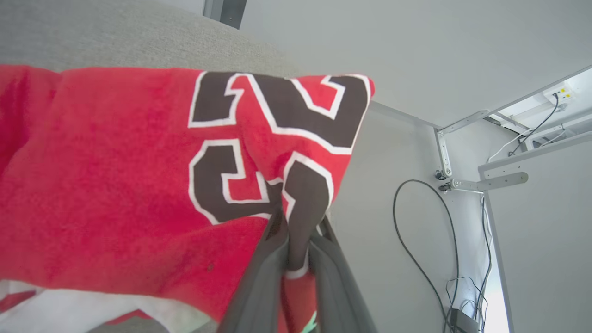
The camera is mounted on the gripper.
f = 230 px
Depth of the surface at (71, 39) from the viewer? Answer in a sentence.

Along the camera's viewing axis, the surface at (71, 39) is 7.5 inches out.

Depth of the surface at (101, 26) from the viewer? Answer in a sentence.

Along the camera's viewing axis, the surface at (101, 26) is 8.2 inches out.

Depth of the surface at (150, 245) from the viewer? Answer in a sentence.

Along the camera's viewing axis, the surface at (150, 245) is 5.6 inches out.

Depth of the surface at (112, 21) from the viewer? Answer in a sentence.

Along the camera's viewing axis, the surface at (112, 21) is 8.6 inches out.

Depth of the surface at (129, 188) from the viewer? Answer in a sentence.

Along the camera's viewing axis, the surface at (129, 188) is 5.9 inches out.

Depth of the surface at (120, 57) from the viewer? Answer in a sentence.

Along the camera's viewing axis, the surface at (120, 57) is 8.1 inches out.

